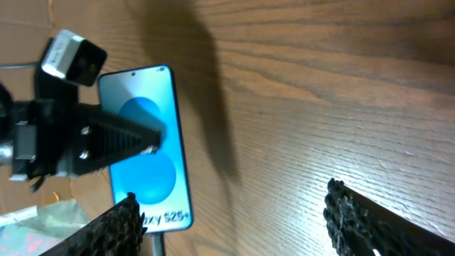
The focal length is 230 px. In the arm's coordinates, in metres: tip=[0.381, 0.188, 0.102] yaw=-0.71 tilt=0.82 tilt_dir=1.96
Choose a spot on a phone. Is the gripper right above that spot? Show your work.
Phone: at (138, 92)
Where the gripper would land: (327, 163)
Gap right in the image ≈ -0.149 m
Gap up in the image ≈ 0.057 m
Image right, in the arm's axes = (cos(yaw), sin(yaw)) = (cos(-0.71), sin(-0.71)) = (0.758, -0.652)
Image up, in the arm's axes = (-sin(yaw), cos(yaw)) = (0.652, 0.758)
Move = gap right × image right + gap up × image up = -0.149 × (0.758, -0.652) + 0.057 × (0.652, 0.758) = (-0.076, 0.140) m
Goal = tip + move = (0.381, 0.188) + (-0.076, 0.140) = (0.305, 0.328) m
Length of the move = √((-0.076)² + 0.140²) = 0.159 m
Lined up (within 0.02 m)? 0.159 ≥ 0.02, so no
